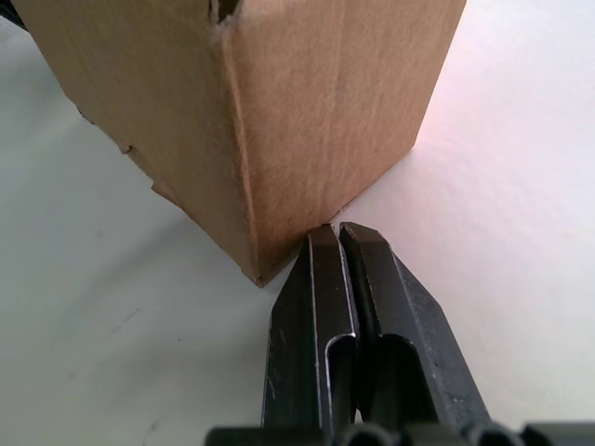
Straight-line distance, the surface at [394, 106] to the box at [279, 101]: 42 mm.
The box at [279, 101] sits 56 mm from the camera.
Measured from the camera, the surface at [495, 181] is 113 mm away.
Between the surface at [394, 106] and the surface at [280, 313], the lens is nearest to the surface at [280, 313].
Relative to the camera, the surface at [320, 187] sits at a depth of 83 mm.
